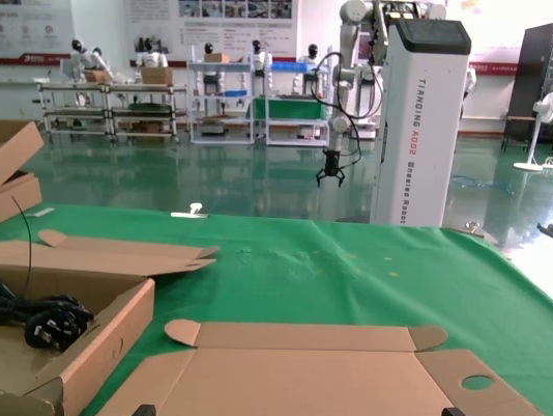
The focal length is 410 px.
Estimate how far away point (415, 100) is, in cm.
144.9
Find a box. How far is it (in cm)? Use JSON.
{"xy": [326, 396], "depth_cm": 32.9}
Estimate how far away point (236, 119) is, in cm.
516.2
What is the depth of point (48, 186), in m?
3.52
